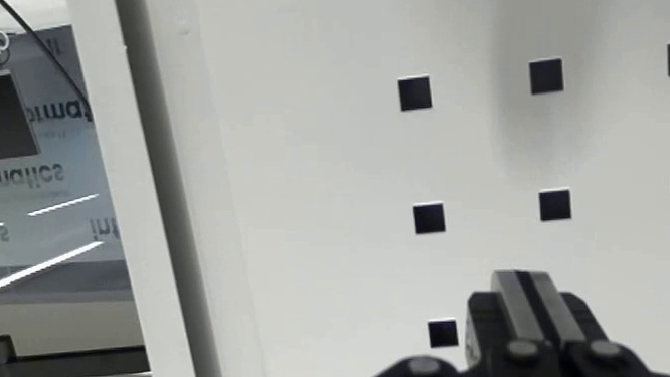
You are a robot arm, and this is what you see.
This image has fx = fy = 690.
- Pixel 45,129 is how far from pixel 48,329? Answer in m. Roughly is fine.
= 1.1
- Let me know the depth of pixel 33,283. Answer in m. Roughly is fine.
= 3.9
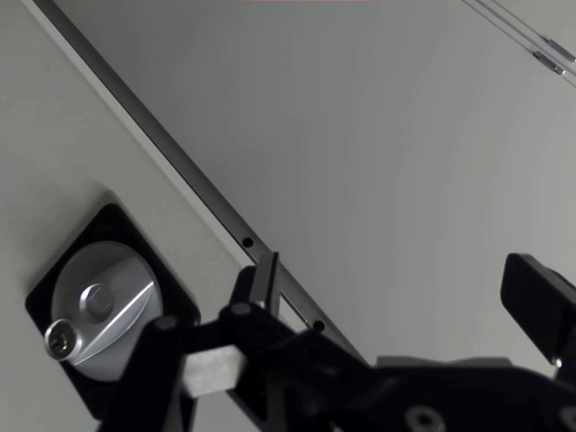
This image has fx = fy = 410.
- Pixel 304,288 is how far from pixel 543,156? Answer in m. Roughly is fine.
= 0.4
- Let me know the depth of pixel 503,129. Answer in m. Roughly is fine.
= 0.7
